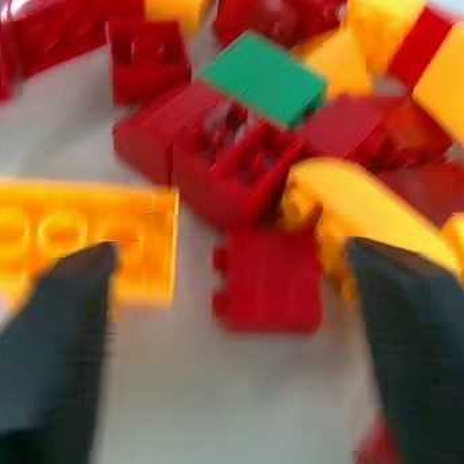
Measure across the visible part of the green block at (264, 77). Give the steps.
Physical size ≈ 3.8 cm
Edge pixels: (221, 52), (317, 108)
Size in the image = √((317 - 221)² + (108 - 52)²) = 111 px
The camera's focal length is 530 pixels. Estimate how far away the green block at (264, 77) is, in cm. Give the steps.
Distance from the camera = focal length × physical size / size in the image = 530 × 3.8 / 111 = 18.1 cm
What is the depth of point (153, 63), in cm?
18.6
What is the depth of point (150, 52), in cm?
19.0
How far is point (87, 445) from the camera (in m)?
0.08
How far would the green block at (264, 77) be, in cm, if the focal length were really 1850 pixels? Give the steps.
Distance from the camera = focal length × physical size / size in the image = 1850 × 3.8 / 111 = 63.3 cm
